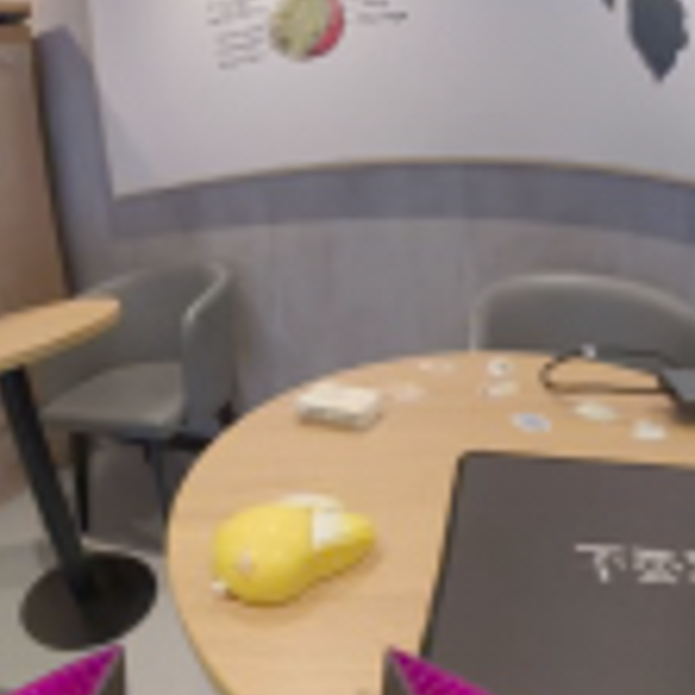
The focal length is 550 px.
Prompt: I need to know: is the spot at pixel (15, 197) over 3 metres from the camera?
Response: nope

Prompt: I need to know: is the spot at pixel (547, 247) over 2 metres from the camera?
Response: nope

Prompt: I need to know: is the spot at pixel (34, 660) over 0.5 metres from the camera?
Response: yep

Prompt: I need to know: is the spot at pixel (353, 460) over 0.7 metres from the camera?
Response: nope

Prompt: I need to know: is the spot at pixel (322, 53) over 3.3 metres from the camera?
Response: nope

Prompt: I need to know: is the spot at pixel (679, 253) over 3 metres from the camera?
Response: nope

